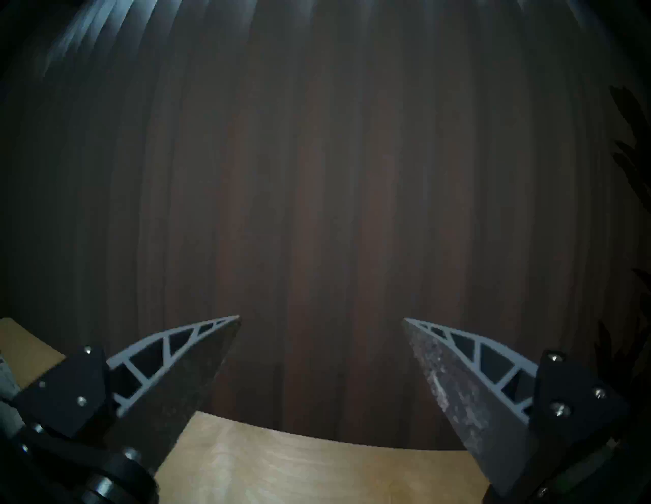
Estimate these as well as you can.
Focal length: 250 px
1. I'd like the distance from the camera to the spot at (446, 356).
80 mm
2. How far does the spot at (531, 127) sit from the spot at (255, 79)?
914 mm
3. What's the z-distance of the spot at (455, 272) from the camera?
712 mm
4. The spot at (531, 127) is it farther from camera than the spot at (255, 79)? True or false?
false
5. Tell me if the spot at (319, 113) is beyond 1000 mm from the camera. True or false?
false
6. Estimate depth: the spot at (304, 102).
761 mm
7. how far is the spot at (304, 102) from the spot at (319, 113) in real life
65 mm
